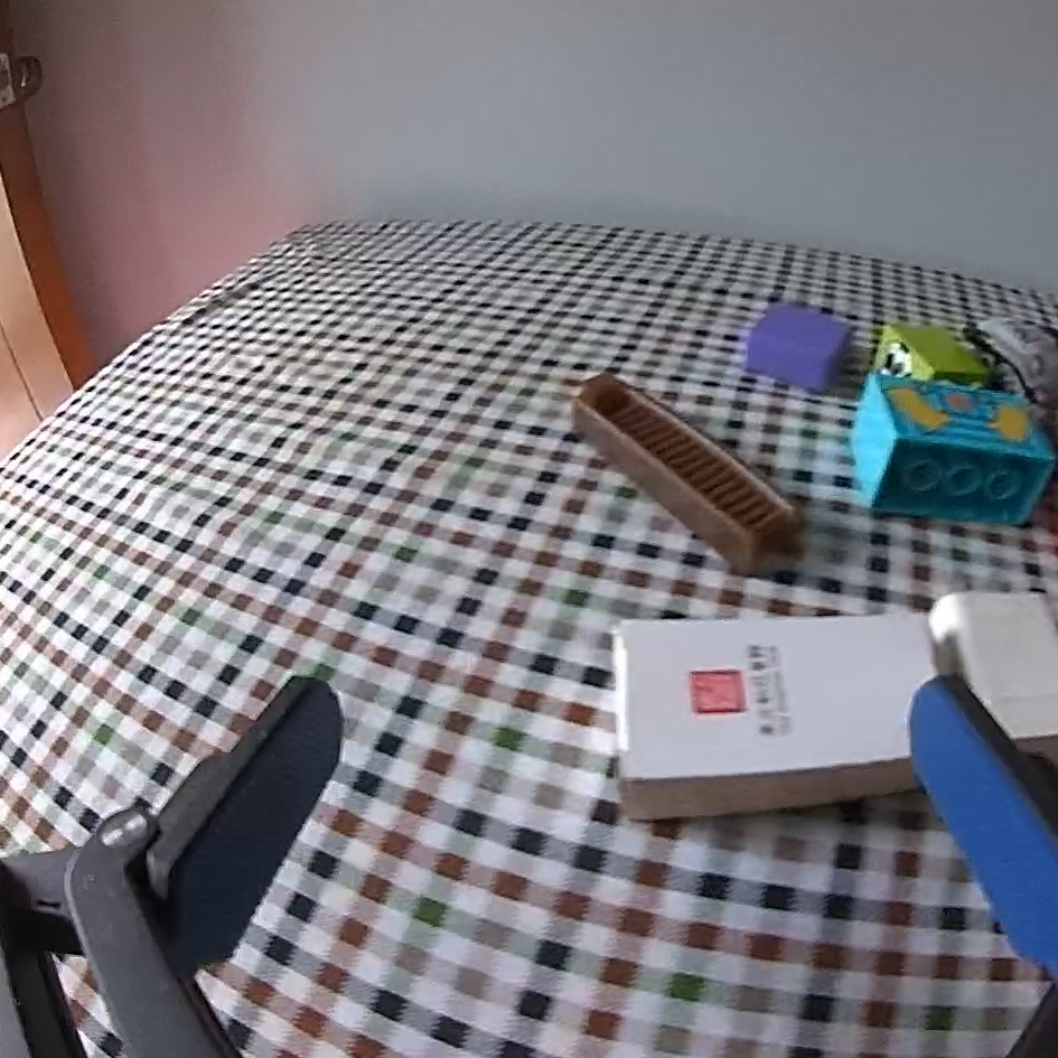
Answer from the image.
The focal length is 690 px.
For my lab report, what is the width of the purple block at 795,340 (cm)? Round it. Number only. 4
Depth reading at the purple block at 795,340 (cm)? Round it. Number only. 27
